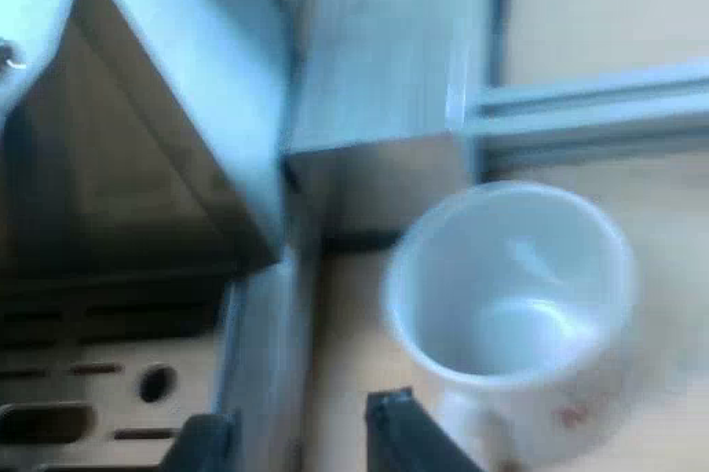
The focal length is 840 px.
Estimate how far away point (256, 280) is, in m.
0.385
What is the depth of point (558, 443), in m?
0.330
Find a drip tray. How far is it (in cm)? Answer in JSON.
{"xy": [10, 417], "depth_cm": 39.7}
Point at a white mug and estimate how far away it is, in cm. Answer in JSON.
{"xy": [511, 281], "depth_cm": 34.9}
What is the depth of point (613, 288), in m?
0.284
